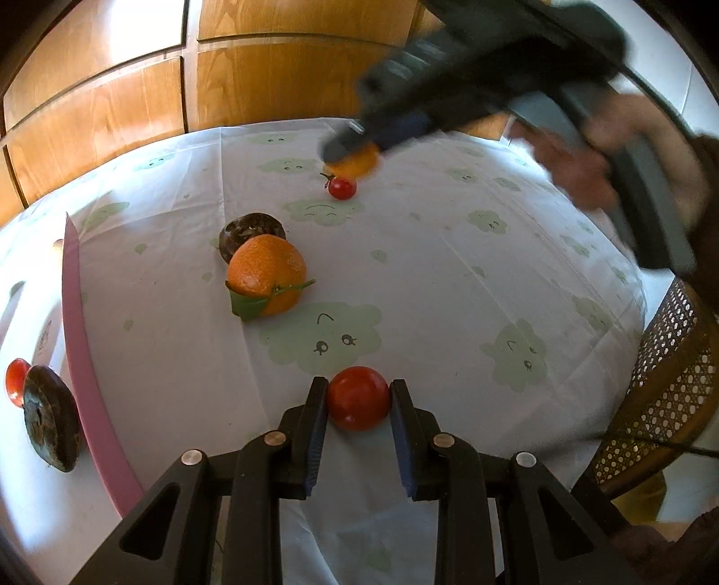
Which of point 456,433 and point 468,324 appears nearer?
point 456,433

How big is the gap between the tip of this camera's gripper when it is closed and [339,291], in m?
0.061

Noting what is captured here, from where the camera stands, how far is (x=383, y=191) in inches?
10.01

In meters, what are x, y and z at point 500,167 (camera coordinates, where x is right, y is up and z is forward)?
(0.276, 0.283, 0.425)

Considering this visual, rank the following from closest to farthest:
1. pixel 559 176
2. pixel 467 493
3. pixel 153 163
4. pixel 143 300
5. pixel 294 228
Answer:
1. pixel 467 493
2. pixel 559 176
3. pixel 143 300
4. pixel 294 228
5. pixel 153 163

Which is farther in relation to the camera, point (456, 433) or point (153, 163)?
point (153, 163)

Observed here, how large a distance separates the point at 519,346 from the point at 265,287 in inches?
6.39

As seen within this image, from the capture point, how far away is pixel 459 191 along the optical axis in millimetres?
296

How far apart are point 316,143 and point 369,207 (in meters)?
0.162

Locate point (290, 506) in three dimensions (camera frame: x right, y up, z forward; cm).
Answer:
(-2.7, -7.8, 9.1)

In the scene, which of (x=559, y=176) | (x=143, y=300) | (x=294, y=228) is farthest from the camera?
(x=294, y=228)

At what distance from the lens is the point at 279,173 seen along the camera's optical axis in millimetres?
246

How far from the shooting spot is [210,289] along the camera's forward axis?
148 millimetres

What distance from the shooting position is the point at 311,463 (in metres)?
0.074

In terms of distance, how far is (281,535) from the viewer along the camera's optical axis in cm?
8.2

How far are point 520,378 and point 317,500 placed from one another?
0.446ft

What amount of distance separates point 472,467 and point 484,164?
0.499 metres

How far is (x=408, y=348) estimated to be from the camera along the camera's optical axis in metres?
0.150

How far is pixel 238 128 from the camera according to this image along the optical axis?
0.318 m

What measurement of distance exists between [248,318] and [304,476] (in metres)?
0.092

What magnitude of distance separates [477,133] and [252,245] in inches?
27.44

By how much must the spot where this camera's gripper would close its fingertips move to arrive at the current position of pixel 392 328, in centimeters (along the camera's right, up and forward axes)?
(2.0, 2.7, 2.5)

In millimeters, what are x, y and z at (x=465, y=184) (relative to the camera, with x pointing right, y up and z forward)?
(144, 173, 318)

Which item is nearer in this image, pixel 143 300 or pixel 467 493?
pixel 467 493

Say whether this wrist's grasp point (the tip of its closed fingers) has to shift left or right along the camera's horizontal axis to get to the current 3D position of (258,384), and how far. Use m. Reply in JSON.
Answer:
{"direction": "left", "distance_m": 0.046}

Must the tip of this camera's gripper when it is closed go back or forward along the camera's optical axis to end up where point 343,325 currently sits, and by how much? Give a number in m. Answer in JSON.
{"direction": "forward", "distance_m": 0.020}

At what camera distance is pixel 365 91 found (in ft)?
0.274
